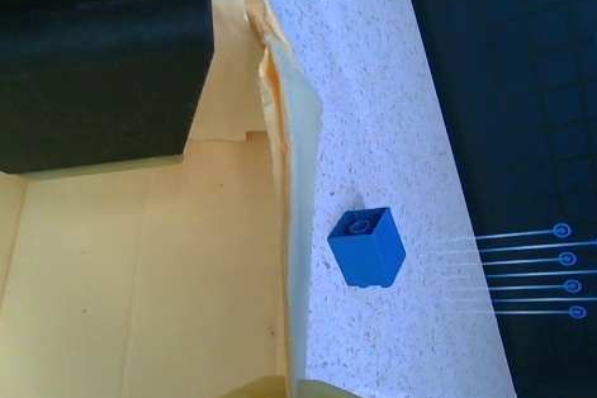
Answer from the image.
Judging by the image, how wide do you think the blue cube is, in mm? 42 millimetres
